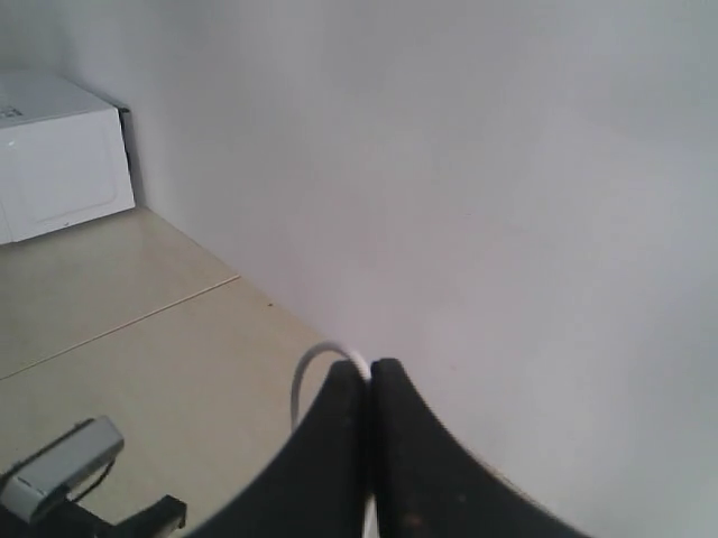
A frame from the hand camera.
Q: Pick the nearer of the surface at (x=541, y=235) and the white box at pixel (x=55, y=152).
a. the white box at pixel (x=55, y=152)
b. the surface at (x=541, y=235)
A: b.
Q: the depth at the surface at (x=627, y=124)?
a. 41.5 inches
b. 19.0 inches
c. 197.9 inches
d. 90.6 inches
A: b.
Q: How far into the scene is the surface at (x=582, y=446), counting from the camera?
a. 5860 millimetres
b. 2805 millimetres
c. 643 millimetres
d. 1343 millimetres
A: c.
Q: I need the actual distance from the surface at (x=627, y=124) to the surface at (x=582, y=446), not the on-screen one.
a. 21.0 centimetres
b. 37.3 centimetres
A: b.
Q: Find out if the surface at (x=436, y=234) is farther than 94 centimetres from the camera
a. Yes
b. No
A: b.
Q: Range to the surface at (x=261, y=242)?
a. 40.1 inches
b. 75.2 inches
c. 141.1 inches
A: a.
